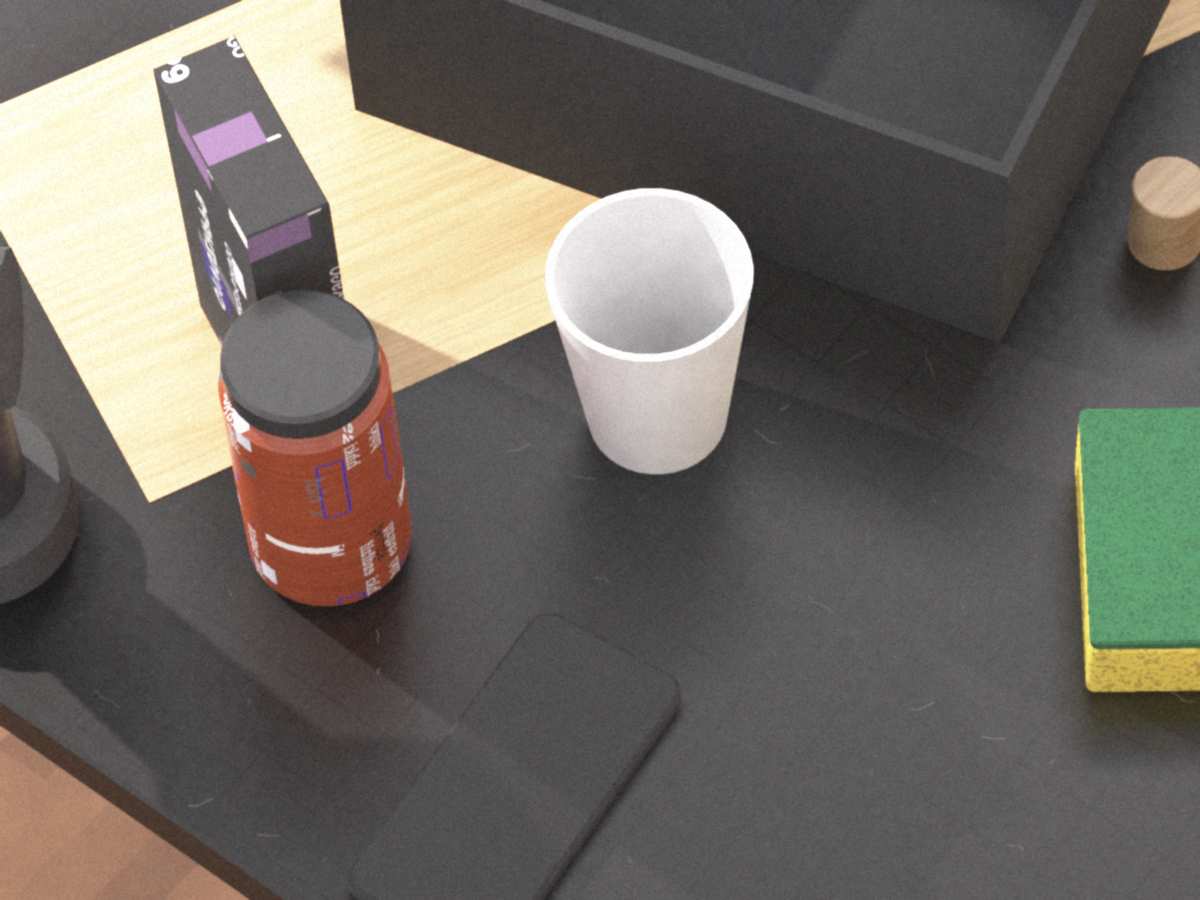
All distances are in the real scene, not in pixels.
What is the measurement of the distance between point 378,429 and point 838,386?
0.230 m

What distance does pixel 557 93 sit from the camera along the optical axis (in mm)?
2036

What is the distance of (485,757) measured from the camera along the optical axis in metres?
1.941

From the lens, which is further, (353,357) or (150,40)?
(150,40)

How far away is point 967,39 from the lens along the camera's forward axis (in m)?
2.121

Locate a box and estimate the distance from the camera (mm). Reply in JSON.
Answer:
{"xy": [242, 187], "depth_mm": 1892}

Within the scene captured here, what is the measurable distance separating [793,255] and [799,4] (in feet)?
0.446

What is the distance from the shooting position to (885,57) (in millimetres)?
2118

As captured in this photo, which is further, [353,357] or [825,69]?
[825,69]

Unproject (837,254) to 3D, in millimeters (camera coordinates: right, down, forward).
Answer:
(99, -81, 2042)

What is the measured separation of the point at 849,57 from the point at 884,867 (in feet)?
1.274

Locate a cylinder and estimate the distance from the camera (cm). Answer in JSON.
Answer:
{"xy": [1165, 213], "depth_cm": 202.6}

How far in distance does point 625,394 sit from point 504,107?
173mm

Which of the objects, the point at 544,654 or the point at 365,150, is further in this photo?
the point at 365,150

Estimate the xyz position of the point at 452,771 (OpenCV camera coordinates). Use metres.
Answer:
(-0.058, 0.127, 1.939)

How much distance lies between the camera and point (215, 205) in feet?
6.288

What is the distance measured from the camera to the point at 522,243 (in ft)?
6.820

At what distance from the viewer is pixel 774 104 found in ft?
6.469

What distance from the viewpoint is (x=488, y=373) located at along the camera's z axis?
2.046 m
